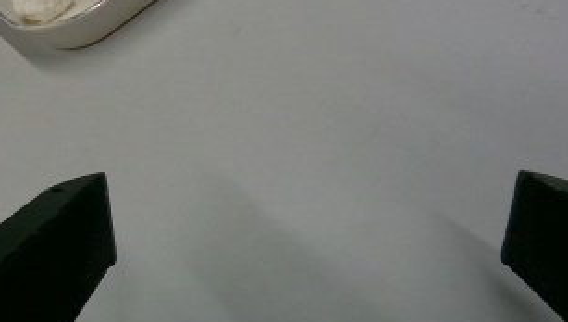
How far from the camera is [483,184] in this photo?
0.387ft

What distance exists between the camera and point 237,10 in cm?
17.8

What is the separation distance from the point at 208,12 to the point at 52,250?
0.463ft

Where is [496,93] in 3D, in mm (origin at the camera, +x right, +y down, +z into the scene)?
(70, -22, 135)

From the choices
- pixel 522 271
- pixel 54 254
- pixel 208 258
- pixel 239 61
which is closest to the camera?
pixel 54 254

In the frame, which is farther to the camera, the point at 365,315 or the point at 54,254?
the point at 365,315

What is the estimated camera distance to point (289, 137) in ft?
0.45

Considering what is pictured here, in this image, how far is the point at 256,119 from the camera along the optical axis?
0.14 m

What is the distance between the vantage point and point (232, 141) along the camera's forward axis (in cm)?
13.9

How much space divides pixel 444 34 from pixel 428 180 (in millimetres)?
65

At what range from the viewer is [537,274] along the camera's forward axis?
0.258 feet

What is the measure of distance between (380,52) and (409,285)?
8.7cm

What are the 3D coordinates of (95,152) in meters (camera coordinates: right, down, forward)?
(-0.069, -0.003, 0.145)

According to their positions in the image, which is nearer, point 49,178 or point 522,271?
point 522,271

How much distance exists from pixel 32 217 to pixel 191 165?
70mm

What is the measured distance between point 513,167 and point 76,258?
116mm

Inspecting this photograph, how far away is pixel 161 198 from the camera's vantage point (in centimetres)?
13.0

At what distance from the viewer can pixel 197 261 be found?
11.7 cm

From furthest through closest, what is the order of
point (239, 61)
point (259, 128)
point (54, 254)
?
1. point (239, 61)
2. point (259, 128)
3. point (54, 254)

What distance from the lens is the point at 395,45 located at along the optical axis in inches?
6.02

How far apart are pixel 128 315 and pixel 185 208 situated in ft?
0.11

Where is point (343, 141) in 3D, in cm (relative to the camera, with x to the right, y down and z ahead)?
(1.9, -0.6, 13.2)
